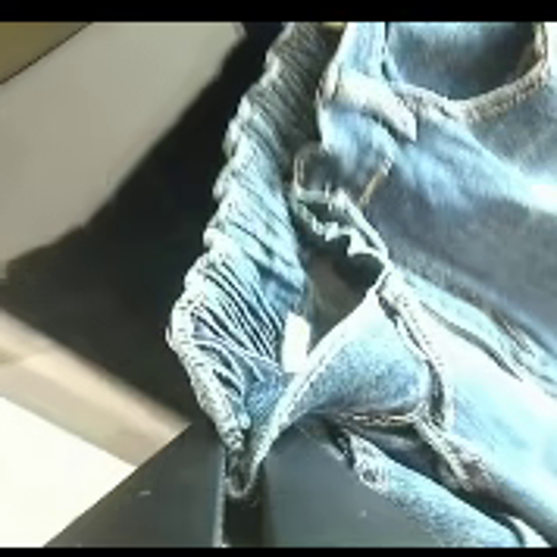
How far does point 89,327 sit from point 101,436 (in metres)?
0.048

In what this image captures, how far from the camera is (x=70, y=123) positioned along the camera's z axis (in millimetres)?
310

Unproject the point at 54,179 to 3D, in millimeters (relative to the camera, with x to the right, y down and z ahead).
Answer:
(-93, -41, 309)

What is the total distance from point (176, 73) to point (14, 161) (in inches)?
3.13

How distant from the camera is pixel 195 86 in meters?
0.330

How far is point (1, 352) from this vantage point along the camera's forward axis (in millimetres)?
303

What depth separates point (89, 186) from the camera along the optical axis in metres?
0.314

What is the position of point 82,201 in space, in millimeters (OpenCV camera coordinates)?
(-82, -32, 313)

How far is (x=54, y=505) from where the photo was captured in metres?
0.314

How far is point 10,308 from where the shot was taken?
304mm

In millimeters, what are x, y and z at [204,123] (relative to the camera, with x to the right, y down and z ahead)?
(-32, -68, 332)

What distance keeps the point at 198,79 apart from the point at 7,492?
0.639ft

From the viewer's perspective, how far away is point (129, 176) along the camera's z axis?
1.051 ft

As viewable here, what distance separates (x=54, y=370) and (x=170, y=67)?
0.458 ft

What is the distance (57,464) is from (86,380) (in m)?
0.038

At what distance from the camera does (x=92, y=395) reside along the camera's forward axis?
0.317 metres

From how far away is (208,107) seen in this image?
13.09 inches
